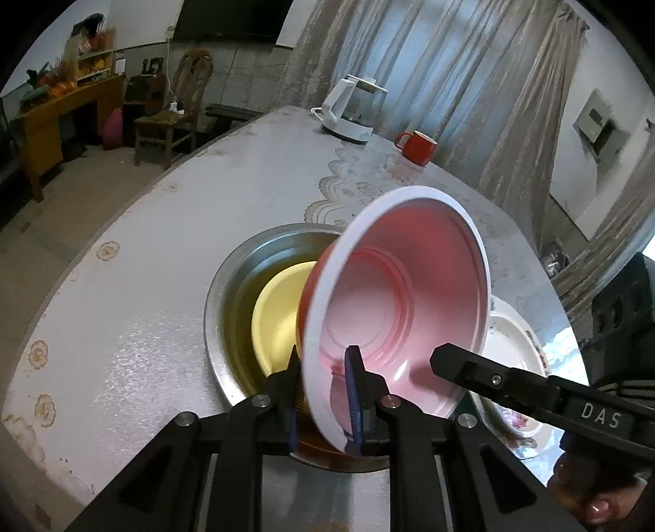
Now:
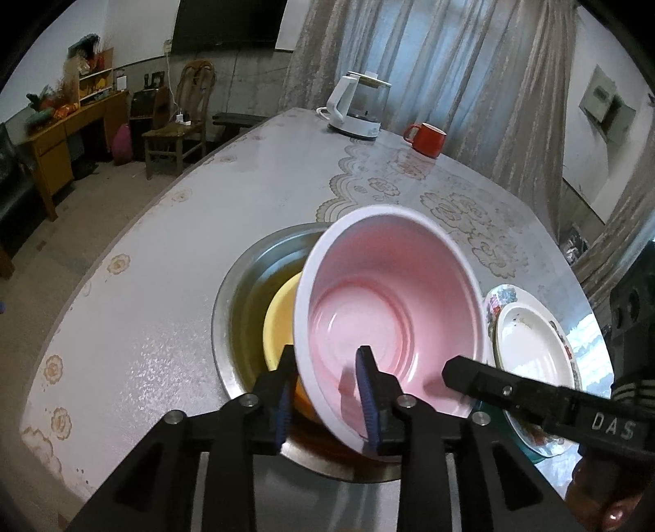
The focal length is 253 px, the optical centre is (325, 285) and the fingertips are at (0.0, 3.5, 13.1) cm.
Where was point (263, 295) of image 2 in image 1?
[251, 290]
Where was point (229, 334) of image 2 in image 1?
[221, 327]
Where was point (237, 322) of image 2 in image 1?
[227, 316]
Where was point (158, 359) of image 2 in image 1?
[145, 349]
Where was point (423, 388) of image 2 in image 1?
[409, 378]
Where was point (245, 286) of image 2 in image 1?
[236, 281]
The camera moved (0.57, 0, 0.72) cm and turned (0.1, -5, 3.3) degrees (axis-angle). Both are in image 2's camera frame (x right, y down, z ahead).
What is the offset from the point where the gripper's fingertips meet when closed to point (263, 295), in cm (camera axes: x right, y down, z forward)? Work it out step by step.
Match in image 1: (251, 290)
Lens distortion: too large to triangulate
Estimated depth ≈ 15.1 cm
Right of the camera = (x − centre x) × depth ÷ focal length = (263 − 325) × 15.1 ÷ 253 = -3.7 cm
Down from the camera = (y − centre y) × depth ÷ focal length = (295 − 285) × 15.1 ÷ 253 = 0.6 cm
From the fingertips = (right, down, depth) − fingertips = (-3.7, 0.6, 15.1) − (0.0, 3.5, 13.1) = (-3.7, -2.9, 2.0) cm
Is that point where the fingertips would close? no
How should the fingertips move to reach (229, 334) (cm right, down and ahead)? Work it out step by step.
Match in image 1: (221, 327)
Lens distortion: too large to triangulate
Estimated depth ≈ 11.6 cm
Right of the camera ≈ -4.7 cm
Down from the camera ≈ 2.4 cm
From the fingertips = (right, down, depth) − fingertips = (-4.7, 2.4, 11.6) − (0.0, 3.5, 13.1) = (-4.7, -1.1, -1.5) cm
Is that point where the fingertips would close? maybe
